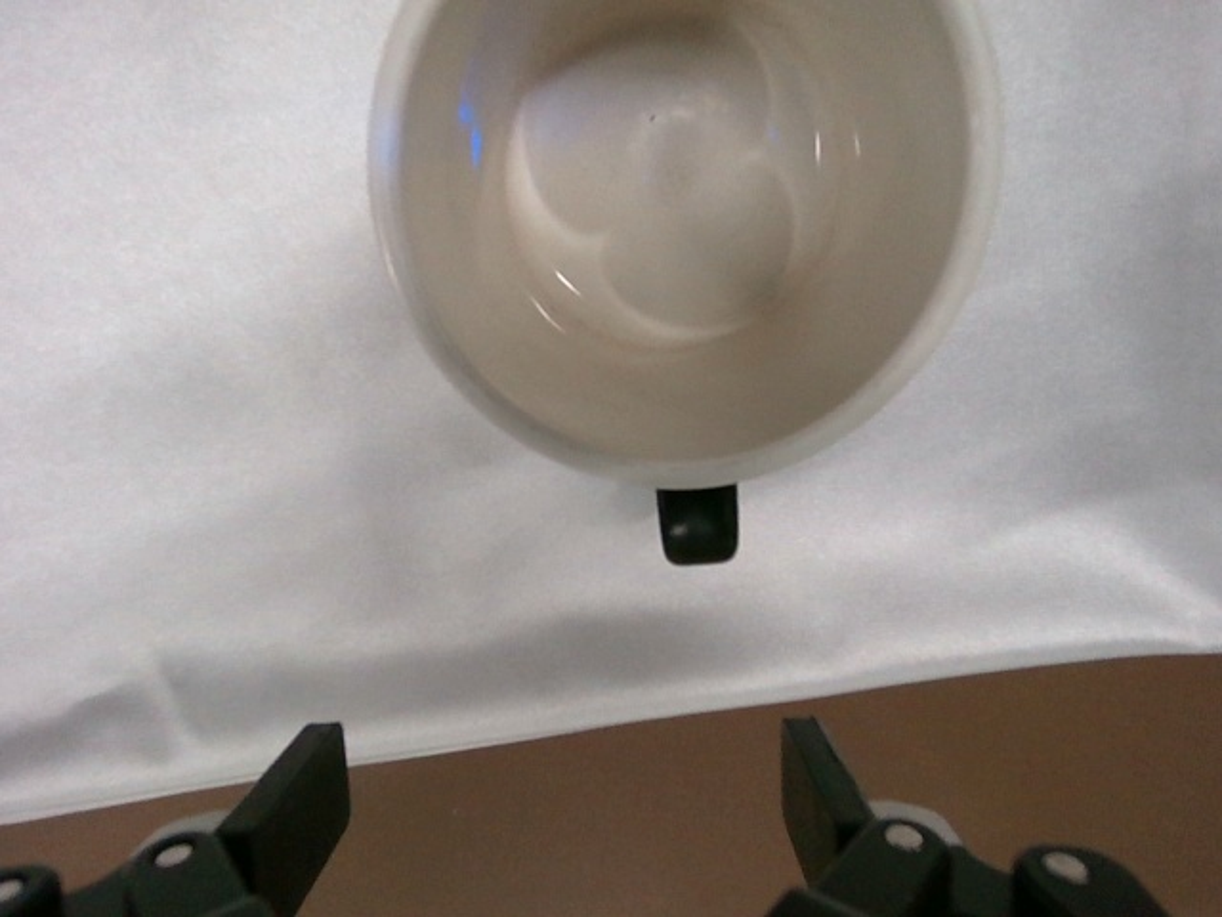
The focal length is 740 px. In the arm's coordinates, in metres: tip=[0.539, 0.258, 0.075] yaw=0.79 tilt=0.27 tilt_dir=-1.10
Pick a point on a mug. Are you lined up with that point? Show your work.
Mug: pixel (684, 228)
Spot straight below the gripper: (596, 575)
Error right in the image ≈ 0.025 m
Error up in the image ≈ 0.102 m
Image right, in the arm's axes = (cos(yaw), sin(yaw)) = (cos(0.79), sin(0.79)) = (0.704, 0.710)
Image up, in the arm's axes = (-sin(yaw), cos(yaw)) = (-0.710, 0.704)
Move = error right × image right + error up × image up = 0.025 × (0.704, 0.710) + 0.102 × (-0.710, 0.704) = (-0.055, 0.090) m
Goal = tip + move = (0.539, 0.258) + (-0.055, 0.090) = (0.484, 0.348) m
Distance to move = √((-0.055)² + 0.090²) = 0.105 m
Lined up (within 0.02 m)? 0.105 ≥ 0.02, so no
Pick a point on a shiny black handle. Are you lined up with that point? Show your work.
Shiny black handle: pixel (697, 520)
Spot straight below the gripper: (596, 575)
Error right in the image ≈ 0.028 m
Error up in the image ≈ 0.045 m
Image right, in the arm's axes = (cos(yaw), sin(yaw)) = (cos(0.79), sin(0.79)) = (0.704, 0.710)
Image up, in the arm's axes = (-sin(yaw), cos(yaw)) = (-0.710, 0.704)
Move = error right × image right + error up × image up = 0.028 × (0.704, 0.710) + 0.045 × (-0.710, 0.704) = (-0.012, 0.052) m
Goal = tip + move = (0.539, 0.258) + (-0.012, 0.052) = (0.527, 0.310) m
Distance to move = √((-0.012)² + 0.052²) = 0.053 m
Lined up (within 0.02 m)? 0.053 ≥ 0.02, so no
